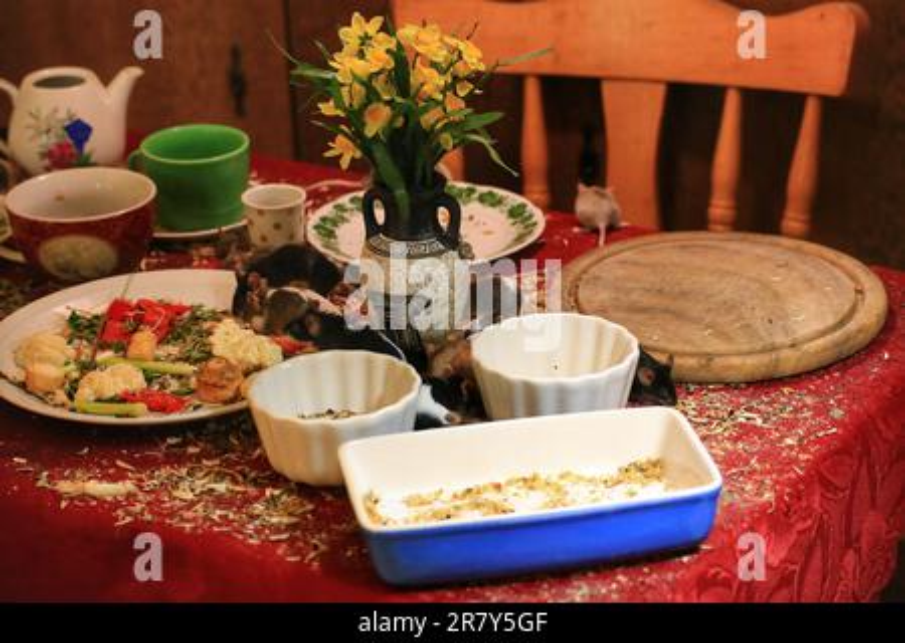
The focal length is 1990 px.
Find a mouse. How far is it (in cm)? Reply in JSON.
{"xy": [282, 276], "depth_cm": 135.1}
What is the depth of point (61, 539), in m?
1.174
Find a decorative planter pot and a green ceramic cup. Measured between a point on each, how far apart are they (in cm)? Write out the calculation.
Decorative planter pot: at (415, 266), depth ≈ 124.3 cm
Green ceramic cup: at (196, 175), depth ≈ 148.5 cm
Gap across the image ≈ 18.4 cm
Depth gap = 148.5 - 124.3 = 24.2 cm
Straight-line distance = sqrt(gap across the image^2 + depth gap^2) = sqrt(18.4^2 + 24.2^2) = 30.4 cm
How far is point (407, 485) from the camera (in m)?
1.140
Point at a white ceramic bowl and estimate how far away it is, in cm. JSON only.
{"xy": [322, 394], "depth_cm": 121.6}
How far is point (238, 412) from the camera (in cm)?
124.6
